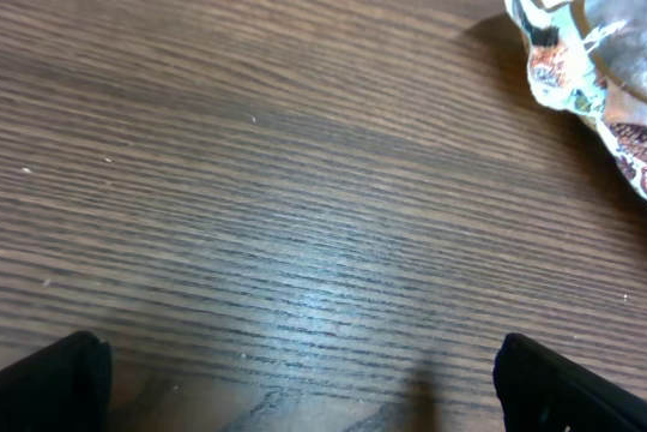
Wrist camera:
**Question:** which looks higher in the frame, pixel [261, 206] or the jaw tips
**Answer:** In the frame, pixel [261, 206] appears higher than the jaw tips.

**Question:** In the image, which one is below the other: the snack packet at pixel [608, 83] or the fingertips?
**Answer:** In the image, the fingertips are below the snack packet at pixel [608, 83].

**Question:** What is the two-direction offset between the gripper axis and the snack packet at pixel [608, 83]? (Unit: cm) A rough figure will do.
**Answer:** Move the gripper 13 centimetres right and 5 centimetres up.

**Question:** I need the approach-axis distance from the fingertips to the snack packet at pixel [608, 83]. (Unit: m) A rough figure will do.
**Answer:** Estimated 0.09 metres.

